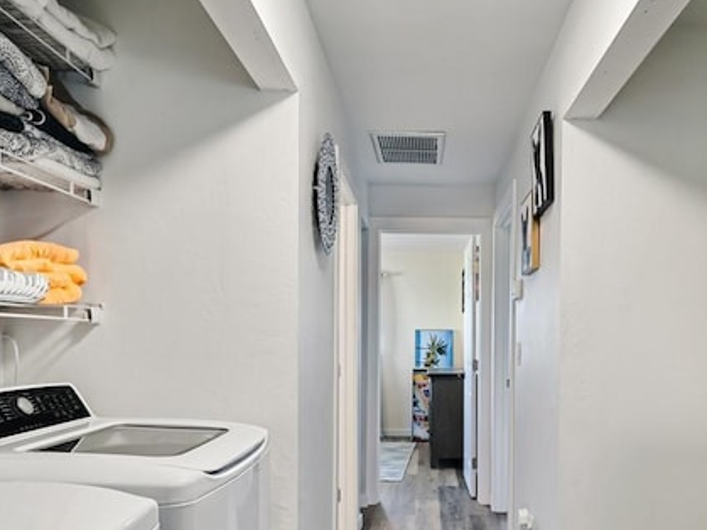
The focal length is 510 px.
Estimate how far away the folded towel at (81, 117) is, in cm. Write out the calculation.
Endpoints: (42, 71), (115, 138)
Real size ≈ 28.4 cm
Apparent size = √((115 − 42)² + (138 − 71)²) = 99 px
Depth = focal length × real size / apparent size = 510 × 28.4 / 99 = 146.3 cm
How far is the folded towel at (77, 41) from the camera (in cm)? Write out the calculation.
Endpoints: (36, 18), (111, 66)
Real size ≈ 24.4 cm
Apparent size = √((111 − 36)² + (66 − 18)²) = 89 px
Depth = focal length × real size / apparent size = 510 × 24.4 / 89 = 139.8 cm
